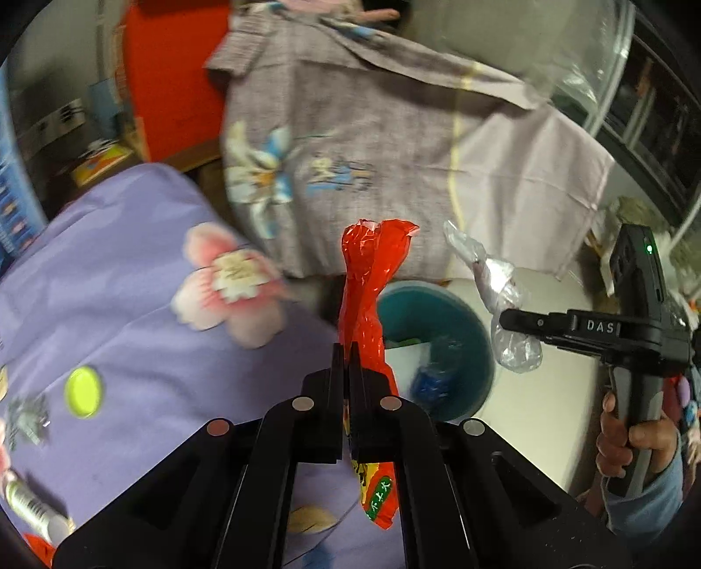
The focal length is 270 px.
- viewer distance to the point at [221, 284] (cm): 27.2
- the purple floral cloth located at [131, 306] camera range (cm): 24.2
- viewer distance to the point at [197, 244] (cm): 27.8
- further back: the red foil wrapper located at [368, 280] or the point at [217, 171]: point at [217, 171]
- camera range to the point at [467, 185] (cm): 49.4
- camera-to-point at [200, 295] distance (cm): 26.6
